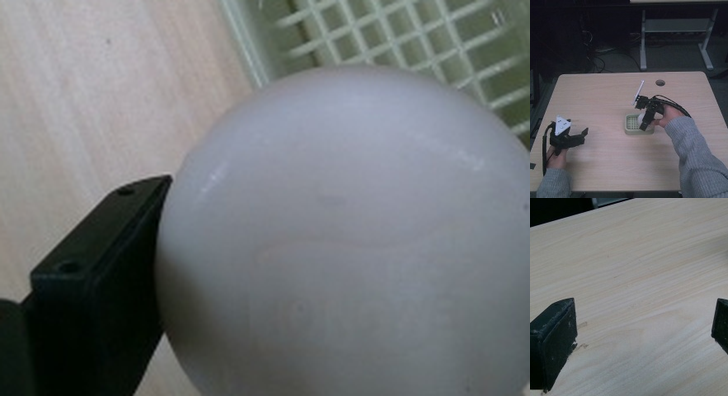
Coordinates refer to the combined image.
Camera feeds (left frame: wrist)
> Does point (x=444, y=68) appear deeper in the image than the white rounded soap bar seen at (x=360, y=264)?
yes
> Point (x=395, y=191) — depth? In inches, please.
about 2.7 in
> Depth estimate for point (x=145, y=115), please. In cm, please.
about 17.9 cm
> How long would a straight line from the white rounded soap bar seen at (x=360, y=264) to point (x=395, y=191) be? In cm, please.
about 1.1 cm
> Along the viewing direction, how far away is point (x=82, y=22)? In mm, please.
about 176 mm
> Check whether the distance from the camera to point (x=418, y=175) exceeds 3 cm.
yes
